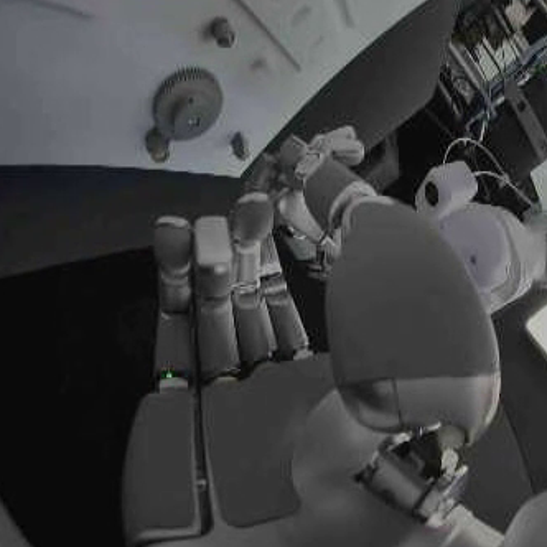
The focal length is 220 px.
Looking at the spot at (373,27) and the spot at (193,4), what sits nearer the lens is the spot at (193,4).
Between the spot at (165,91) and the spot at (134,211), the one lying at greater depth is the spot at (134,211).
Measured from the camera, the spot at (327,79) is 22.7 centimeters away.
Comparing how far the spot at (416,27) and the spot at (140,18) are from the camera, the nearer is the spot at (140,18).
